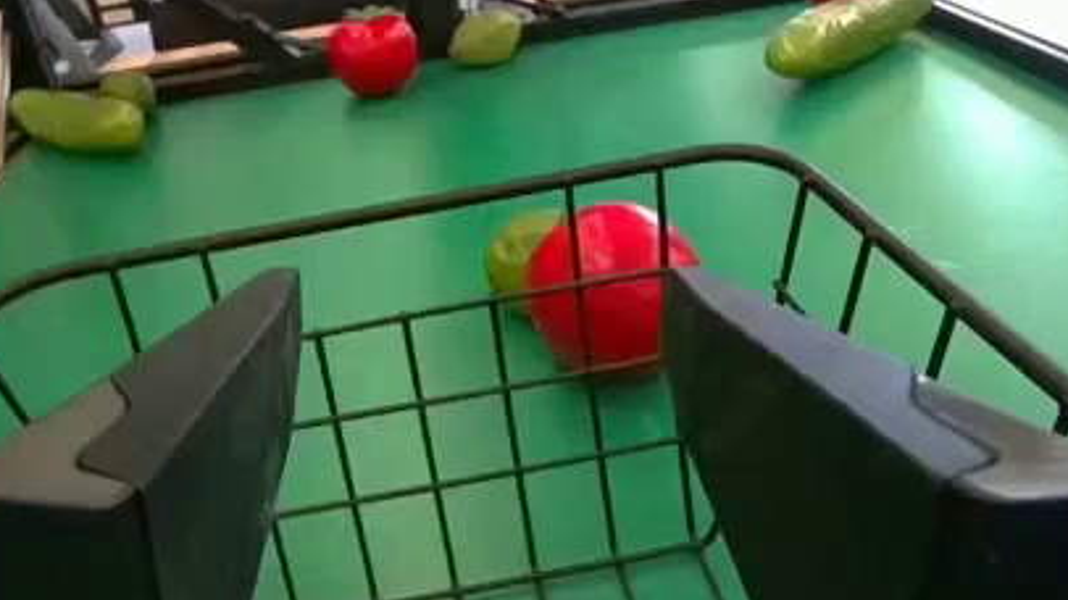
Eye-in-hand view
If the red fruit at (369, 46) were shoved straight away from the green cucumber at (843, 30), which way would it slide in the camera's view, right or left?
Left.
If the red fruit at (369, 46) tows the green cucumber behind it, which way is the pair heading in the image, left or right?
Left.
